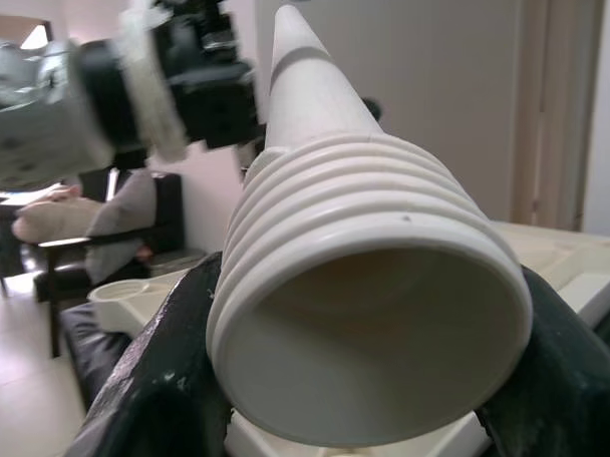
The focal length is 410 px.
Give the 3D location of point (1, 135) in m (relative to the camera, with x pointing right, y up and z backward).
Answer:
(-0.117, 0.036, -0.156)

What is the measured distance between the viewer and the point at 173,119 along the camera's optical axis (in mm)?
166

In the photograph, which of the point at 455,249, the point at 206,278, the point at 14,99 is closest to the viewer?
the point at 455,249

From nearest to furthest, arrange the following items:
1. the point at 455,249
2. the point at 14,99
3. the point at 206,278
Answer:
the point at 455,249 → the point at 206,278 → the point at 14,99

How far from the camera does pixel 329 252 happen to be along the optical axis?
0.052m

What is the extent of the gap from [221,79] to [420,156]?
109mm

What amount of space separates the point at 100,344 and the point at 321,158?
1.462ft

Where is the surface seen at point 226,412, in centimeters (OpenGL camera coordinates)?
(-1.2, -2.9, -6.4)

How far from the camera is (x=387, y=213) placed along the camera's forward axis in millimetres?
54

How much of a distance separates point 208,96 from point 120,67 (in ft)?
0.116

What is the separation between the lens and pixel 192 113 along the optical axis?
0.527ft

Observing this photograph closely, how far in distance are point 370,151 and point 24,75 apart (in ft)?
0.520

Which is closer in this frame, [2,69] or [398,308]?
[398,308]

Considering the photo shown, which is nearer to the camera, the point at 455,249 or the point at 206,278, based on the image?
the point at 455,249

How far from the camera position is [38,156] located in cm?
16.7

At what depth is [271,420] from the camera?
0.214ft

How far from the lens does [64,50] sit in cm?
16.1

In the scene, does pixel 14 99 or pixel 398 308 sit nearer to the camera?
pixel 398 308

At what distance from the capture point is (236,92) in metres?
0.156

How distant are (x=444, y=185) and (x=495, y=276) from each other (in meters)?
0.016

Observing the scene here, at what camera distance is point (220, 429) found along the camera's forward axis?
0.206ft

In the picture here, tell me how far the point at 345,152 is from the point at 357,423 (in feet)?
0.148

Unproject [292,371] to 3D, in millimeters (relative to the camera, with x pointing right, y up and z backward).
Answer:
(-2, -24, -69)
